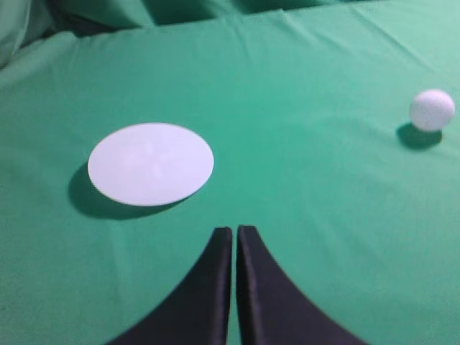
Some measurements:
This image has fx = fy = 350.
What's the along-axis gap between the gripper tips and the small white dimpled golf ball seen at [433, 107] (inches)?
About 9.1 inches.
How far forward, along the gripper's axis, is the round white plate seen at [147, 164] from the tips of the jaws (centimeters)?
About 21.7 centimeters.
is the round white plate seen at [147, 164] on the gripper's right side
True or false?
False.
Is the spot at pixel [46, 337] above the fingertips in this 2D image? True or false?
False.
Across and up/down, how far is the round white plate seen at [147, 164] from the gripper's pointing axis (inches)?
Left by 3.3 inches, down by 2.2 inches.
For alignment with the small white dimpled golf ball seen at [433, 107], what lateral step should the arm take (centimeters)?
Right by 18.7 centimeters.
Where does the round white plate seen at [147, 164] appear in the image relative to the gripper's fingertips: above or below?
Above.
